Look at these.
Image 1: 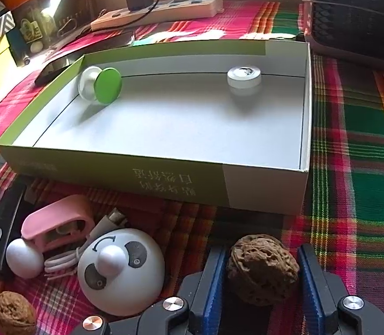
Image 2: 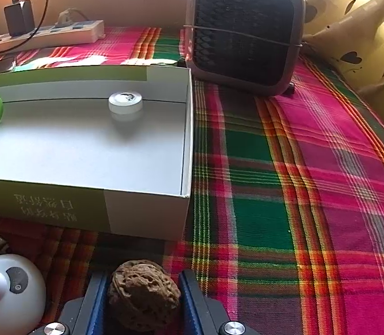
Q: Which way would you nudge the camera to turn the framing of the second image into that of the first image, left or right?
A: Left
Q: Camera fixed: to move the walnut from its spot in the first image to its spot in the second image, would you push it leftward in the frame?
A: Yes
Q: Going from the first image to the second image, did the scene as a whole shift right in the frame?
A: No
